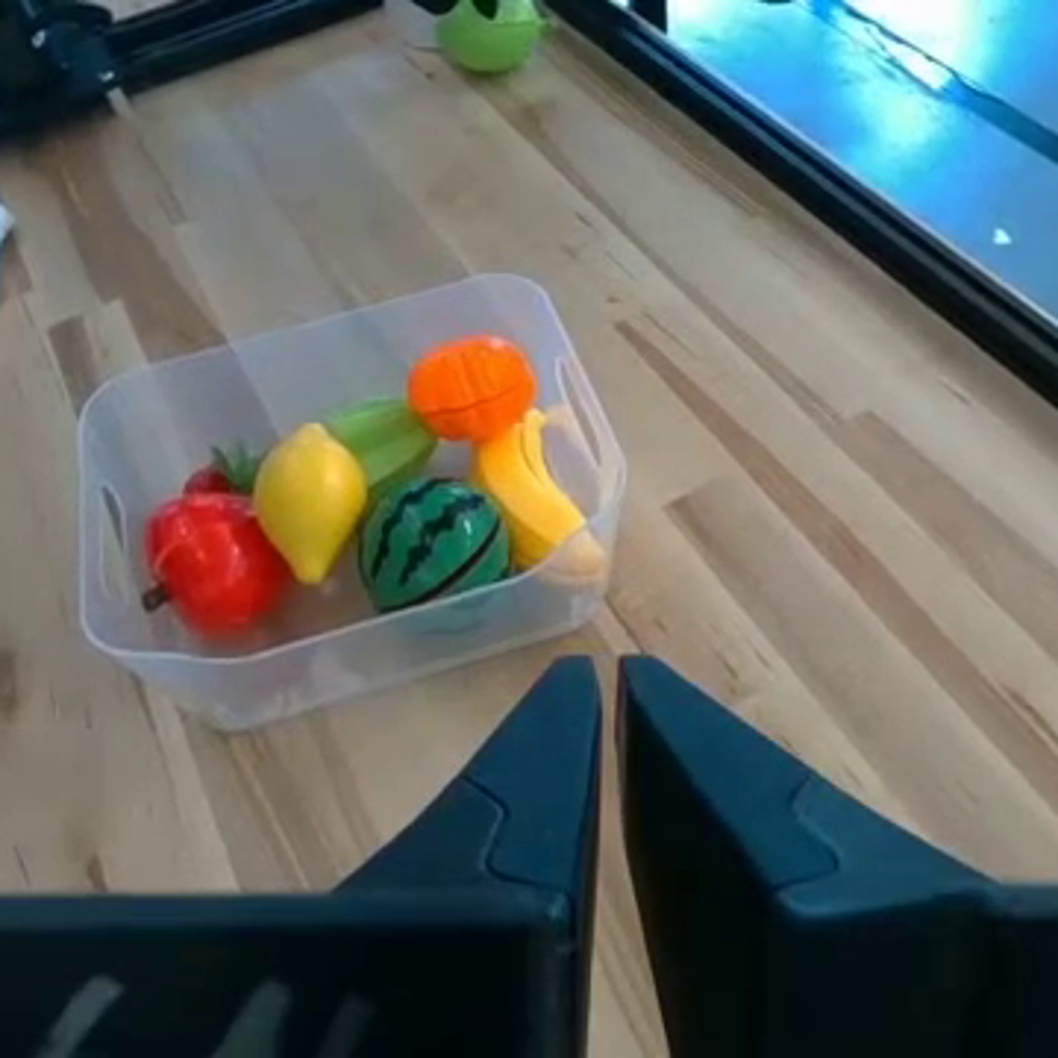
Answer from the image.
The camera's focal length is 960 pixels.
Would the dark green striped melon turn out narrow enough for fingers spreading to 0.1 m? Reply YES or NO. YES
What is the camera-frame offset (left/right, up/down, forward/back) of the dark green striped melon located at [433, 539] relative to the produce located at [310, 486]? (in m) right: 0.049 m; down: 0.020 m; back: 0.008 m
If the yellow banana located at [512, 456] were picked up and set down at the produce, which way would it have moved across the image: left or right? left
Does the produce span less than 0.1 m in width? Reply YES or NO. YES
